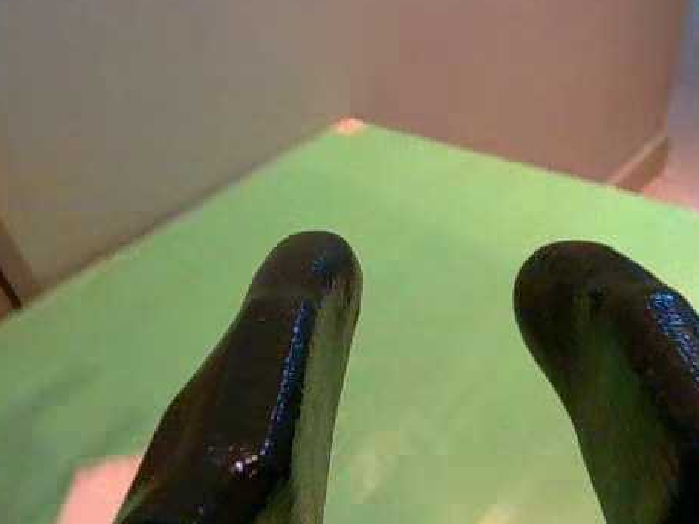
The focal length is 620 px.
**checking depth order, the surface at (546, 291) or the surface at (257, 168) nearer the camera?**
the surface at (546, 291)

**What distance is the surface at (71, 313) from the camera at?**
17.6 in

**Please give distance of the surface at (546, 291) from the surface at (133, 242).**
18.2 in

